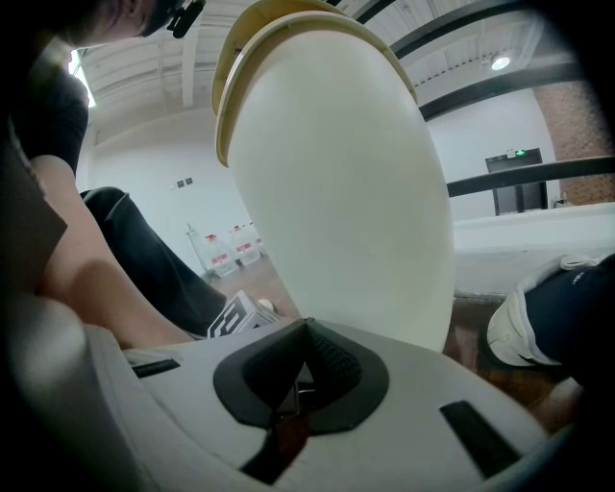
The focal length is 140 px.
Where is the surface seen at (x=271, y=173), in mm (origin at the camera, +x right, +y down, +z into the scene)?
(-30, -61, 116)

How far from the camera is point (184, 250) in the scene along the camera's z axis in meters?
1.651

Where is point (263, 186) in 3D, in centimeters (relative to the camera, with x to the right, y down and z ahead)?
(-4.1, -5.5, 13.2)

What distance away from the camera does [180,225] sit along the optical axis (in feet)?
5.360

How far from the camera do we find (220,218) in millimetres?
1911

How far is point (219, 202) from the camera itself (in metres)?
1.911

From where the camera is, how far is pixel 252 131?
0.347 ft

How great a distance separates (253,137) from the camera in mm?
109

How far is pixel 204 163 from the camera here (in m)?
1.785

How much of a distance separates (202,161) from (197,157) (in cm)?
12.3

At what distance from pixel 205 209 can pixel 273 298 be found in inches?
74.90

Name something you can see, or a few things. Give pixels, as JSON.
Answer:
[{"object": "bin", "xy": [346, 193]}]

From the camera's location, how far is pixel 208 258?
5.746ft

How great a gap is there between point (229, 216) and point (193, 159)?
110.5cm

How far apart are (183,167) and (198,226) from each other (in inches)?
37.64
